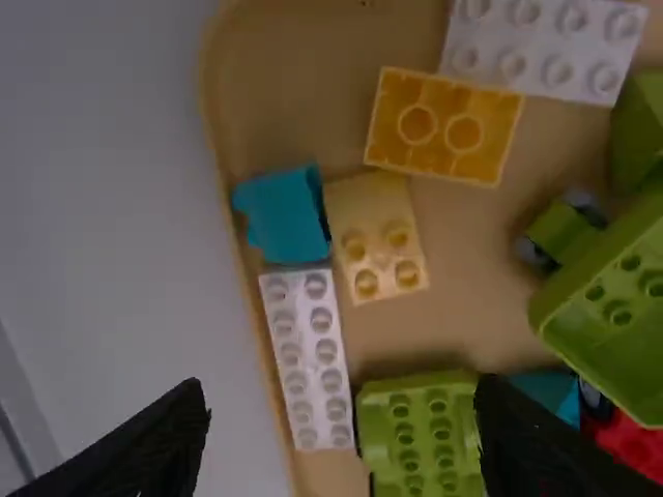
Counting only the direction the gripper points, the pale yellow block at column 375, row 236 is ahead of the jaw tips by 7.3 centimetres.
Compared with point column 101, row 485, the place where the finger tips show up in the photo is higher.
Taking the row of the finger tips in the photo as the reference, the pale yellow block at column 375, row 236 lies above it.
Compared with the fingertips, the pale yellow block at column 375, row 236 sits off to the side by 1.3 centimetres right.
